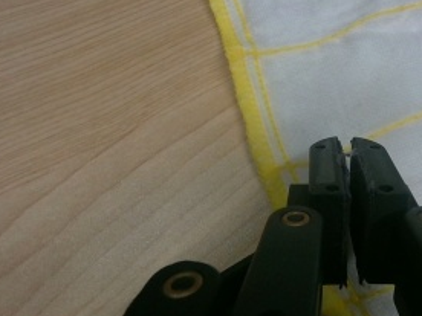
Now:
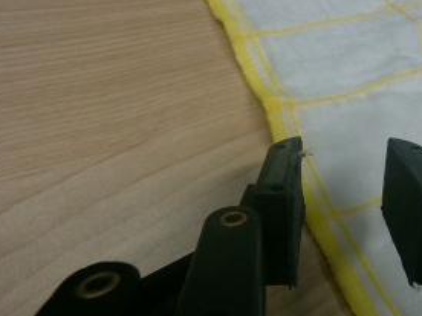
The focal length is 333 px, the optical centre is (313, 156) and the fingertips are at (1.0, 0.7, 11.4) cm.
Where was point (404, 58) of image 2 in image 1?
out of view
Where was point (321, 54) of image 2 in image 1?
out of view
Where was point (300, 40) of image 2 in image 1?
out of view
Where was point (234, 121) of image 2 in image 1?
[222, 91]
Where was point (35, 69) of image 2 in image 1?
[15, 73]
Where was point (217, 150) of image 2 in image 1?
[209, 124]
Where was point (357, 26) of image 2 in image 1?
out of view
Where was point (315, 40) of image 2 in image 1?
out of view
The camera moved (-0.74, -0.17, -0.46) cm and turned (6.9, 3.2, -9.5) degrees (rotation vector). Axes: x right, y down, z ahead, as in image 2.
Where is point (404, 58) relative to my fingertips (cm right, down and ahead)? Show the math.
Same point in image 1: out of view, so can't triangulate
Depth ≈ 16.7 cm
Right of the camera = (x − centre x) × depth ÷ focal length = (404 − 313) × 16.7 ÷ 333 = 4.6 cm
Down from the camera = (y − centre y) × depth ÷ focal length = (58 − 156) × 16.7 ÷ 333 = -4.9 cm
Offset = (right, down, depth) − fingertips = (4.6, -4.9, 16.7) − (1.0, 0.7, 11.4) = (3.6, -5.6, 5.3) cm
Is that point where the fingertips would close? no
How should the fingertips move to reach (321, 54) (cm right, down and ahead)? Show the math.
Same point in image 1: out of view, so can't triangulate
Depth ≈ 15.9 cm
Right of the camera = (x − centre x) × depth ÷ focal length = (321 − 313) × 15.9 ÷ 333 = 0.4 cm
Down from the camera = (y − centre y) × depth ÷ focal length = (54 − 156) × 15.9 ÷ 333 = -4.9 cm
Offset = (right, down, depth) − fingertips = (0.4, -4.9, 15.9) − (1.0, 0.7, 11.4) = (-0.6, -5.6, 4.5) cm
Is that point where the fingertips would close? no
